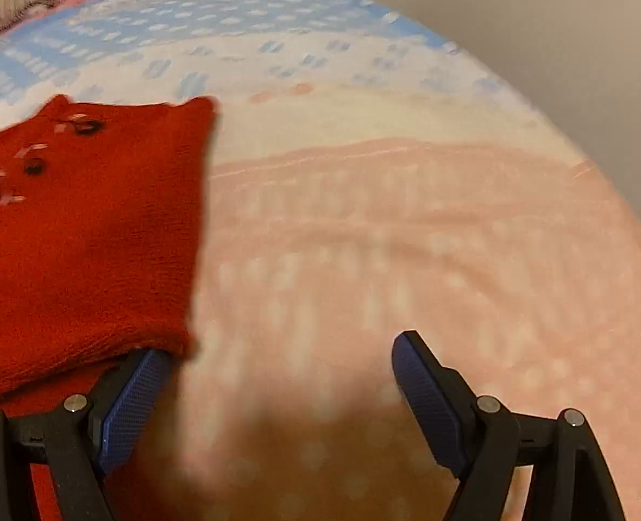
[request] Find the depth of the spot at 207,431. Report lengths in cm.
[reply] 10.0 cm
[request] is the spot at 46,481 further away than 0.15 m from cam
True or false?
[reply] False
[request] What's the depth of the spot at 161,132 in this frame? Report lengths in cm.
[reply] 18.0 cm
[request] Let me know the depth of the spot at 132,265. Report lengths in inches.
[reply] 4.6 in
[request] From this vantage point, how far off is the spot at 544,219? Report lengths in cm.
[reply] 18.4 cm
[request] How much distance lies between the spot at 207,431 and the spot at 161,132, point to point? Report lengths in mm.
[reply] 171 mm
